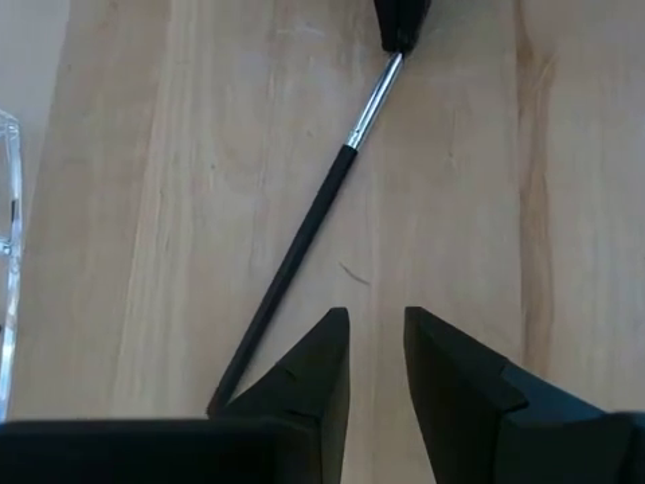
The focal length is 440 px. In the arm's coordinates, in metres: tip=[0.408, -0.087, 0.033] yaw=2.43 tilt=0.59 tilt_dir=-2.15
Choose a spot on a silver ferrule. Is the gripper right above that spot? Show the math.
Silver ferrule: pixel (360, 129)
Where the gripper would land: (370, 332)
Error right in the picture ~ -0.002 m
Error up in the picture ~ 0.075 m
Picture right, in the arm's axes = (cos(yaw), sin(yaw)) = (cos(2.43), sin(2.43)) = (-0.757, 0.653)
Picture up, in the arm's axes = (-sin(yaw), cos(yaw)) = (-0.653, -0.757)
Move = error right * picture right + error up * picture up = -0.002 * (-0.757, 0.653) + 0.075 * (-0.653, -0.757) = (-0.047, -0.058) m
New position = tip + move = (0.408, -0.087) + (-0.047, -0.058) = (0.361, -0.145) m
Length of the move = sqrt((-0.047)**2 + (-0.058)**2) = 0.075 m
Lined up (within 0.02 m)? 0.075 >= 0.02, so no
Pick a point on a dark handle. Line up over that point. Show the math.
Dark handle: pixel (331, 186)
Where the gripper would land: (370, 332)
Error right in the picture ~ -0.013 m
Error up in the picture ~ 0.053 m
Picture right, in the arm's axes = (cos(yaw), sin(yaw)) = (cos(2.43), sin(2.43)) = (-0.757, 0.653)
Picture up, in the arm's axes = (-sin(yaw), cos(yaw)) = (-0.653, -0.757)
Move = error right * picture right + error up * picture up = -0.013 * (-0.757, 0.653) + 0.053 * (-0.653, -0.757) = (-0.025, -0.049) m
New position = tip + move = (0.408, -0.087) + (-0.025, -0.049) = (0.383, -0.136) m
Length of the move = sqrt((-0.025)**2 + (-0.049)**2) = 0.055 m
Lined up to begin with (within 0.02 m)? 0.055 >= 0.02, so no
